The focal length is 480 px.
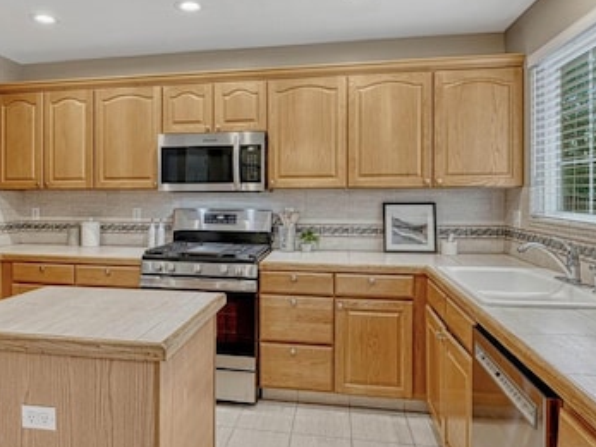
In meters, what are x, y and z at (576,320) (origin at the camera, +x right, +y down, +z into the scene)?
(0.88, 0.31, 1.68)

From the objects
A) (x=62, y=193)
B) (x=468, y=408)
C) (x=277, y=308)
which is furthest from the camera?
(x=62, y=193)

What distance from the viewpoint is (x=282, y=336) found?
10.0 feet

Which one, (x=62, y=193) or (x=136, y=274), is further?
(x=62, y=193)

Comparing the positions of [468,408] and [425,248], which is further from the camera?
[425,248]

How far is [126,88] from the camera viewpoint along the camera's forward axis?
3.47m

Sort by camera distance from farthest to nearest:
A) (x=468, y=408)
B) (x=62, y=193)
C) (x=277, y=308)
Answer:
(x=62, y=193) > (x=277, y=308) > (x=468, y=408)

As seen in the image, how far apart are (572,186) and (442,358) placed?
1149 mm

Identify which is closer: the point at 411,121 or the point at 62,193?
the point at 411,121

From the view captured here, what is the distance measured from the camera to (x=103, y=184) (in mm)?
3535

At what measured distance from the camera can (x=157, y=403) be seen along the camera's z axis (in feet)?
4.00

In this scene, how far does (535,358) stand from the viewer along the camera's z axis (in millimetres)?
1349

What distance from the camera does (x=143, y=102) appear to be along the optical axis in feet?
11.4

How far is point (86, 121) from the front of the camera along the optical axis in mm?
3508

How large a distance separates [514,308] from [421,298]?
119 centimetres

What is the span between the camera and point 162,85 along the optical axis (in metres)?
3.43

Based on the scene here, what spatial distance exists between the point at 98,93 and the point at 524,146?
9.92ft

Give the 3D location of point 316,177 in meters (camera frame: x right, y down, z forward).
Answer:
(0.11, -0.33, 3.38)

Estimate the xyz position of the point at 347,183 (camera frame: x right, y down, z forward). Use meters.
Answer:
(0.32, -0.29, 3.36)

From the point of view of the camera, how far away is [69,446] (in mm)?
1247

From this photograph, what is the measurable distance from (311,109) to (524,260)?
1671mm

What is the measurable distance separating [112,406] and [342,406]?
7.08 ft

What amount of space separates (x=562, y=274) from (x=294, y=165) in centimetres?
170
